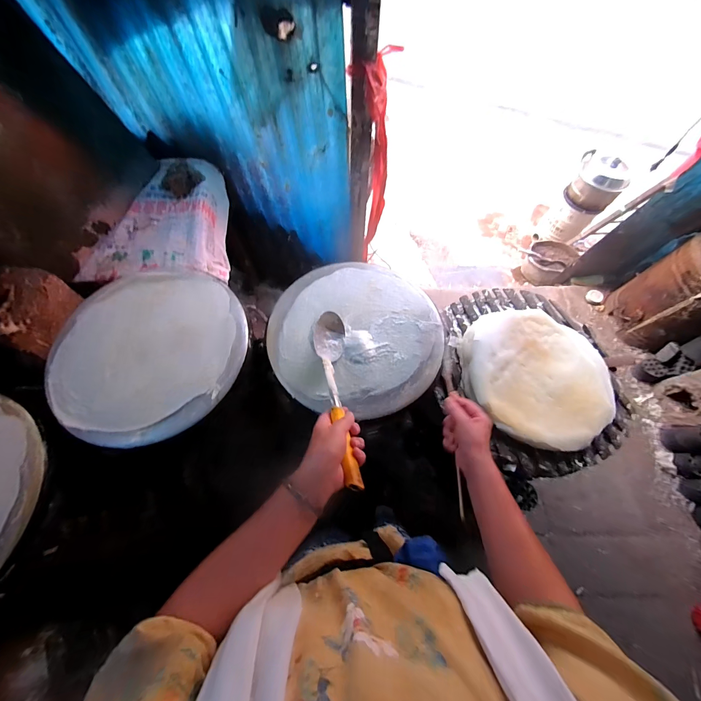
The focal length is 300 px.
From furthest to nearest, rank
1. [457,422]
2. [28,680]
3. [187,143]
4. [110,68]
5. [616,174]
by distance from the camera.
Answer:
1. [616,174]
2. [187,143]
3. [110,68]
4. [28,680]
5. [457,422]

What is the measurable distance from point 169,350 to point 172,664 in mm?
483

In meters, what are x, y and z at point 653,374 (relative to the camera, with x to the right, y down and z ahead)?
(1.453, 0.114, 1.451)

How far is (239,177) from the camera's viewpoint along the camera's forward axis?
3.616 ft

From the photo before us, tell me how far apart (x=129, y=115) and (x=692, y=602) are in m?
2.593

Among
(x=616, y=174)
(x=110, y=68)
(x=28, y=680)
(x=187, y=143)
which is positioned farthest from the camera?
(x=616, y=174)

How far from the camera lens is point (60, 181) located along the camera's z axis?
794 mm

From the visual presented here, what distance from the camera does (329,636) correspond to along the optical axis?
244 mm

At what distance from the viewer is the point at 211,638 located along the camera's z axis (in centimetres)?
26.9

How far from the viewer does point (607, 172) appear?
1.762 metres

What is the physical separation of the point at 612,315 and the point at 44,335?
89.83 inches

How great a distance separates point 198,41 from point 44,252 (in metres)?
0.656

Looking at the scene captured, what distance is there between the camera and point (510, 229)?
234.9 centimetres

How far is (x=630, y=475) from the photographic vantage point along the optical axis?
134.7 cm

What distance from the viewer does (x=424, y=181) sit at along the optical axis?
99.20 inches

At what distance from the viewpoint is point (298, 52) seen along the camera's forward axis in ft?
2.467

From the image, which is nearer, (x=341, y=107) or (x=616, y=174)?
(x=341, y=107)

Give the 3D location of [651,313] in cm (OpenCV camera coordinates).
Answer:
(138.2, -17.1, 139.0)

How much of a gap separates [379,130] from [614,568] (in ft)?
6.073

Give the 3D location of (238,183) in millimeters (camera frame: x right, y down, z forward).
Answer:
(-417, -621, 1127)

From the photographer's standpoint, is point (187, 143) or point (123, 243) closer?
point (123, 243)

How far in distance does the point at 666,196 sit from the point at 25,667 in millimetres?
2341

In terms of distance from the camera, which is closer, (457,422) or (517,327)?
(457,422)
